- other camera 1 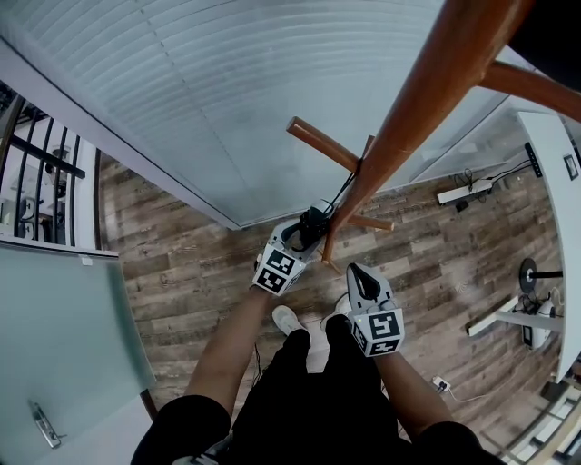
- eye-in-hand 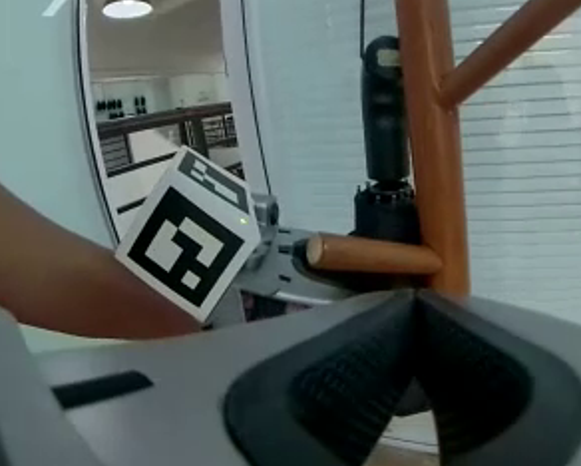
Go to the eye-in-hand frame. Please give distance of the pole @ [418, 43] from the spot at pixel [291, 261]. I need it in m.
0.179 m

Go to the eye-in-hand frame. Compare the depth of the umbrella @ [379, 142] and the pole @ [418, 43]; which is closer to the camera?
The pole is in front.

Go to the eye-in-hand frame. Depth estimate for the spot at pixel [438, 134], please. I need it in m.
That's 0.151 m.

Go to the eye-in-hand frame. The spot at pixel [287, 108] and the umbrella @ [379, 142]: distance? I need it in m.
That's roughly 0.346 m.

